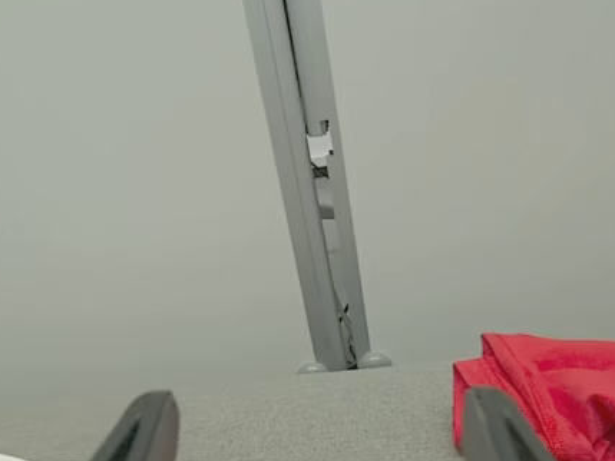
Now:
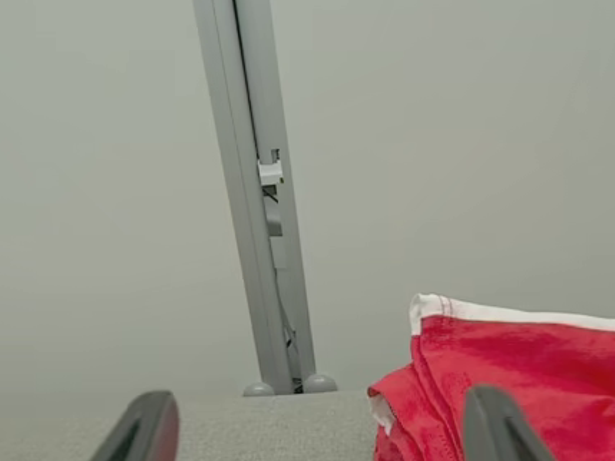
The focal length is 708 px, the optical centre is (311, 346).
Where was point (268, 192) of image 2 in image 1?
[320, 173]
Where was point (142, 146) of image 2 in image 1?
[189, 127]
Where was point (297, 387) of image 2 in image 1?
[352, 363]
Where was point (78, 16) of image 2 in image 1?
out of view
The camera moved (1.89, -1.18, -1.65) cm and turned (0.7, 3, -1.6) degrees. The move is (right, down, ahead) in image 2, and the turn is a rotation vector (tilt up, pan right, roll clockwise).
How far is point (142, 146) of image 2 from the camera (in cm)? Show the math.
Same point in image 1: (189, 127)
Lens distortion: small
With the camera's turn undone = (189, 127) rotated by (-0.7, -3, 1.6) degrees = (157, 130)
Parallax in y = 130 - 146 = -16 px
Pixels from centre = 130 - 346 = -216 px
Depth = (focal length * move down - pixels from centre * move ahead) / parallax = (708 * (-1.18) - (-216) * (-1.65)) / (-16) = (-835.44 - 356.4) / (-16) = -1191.84 / (-16) = 74.5 cm
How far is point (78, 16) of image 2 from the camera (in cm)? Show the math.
Same point in image 1: out of view, so can't triangulate
Depth: about 68.9 cm
